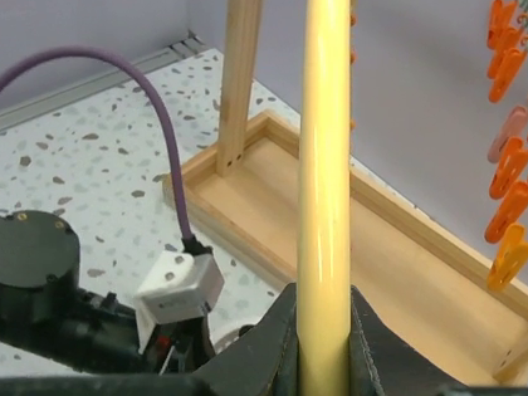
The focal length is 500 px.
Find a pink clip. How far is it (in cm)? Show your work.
Location: (517, 120)
Edges: (491, 162), (525, 106)
Size in pixels = √((525 − 491)² + (162 − 106)²) = 66 px
Real size ≈ 5.9 cm
Distance = focal length × real size ÷ size in pixels = 500 × 5.9 ÷ 66 = 44.7 cm
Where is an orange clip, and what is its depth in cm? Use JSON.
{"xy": [521, 195], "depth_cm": 40.2}
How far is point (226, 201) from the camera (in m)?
0.766
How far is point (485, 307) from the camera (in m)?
0.759
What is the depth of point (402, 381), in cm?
8.0
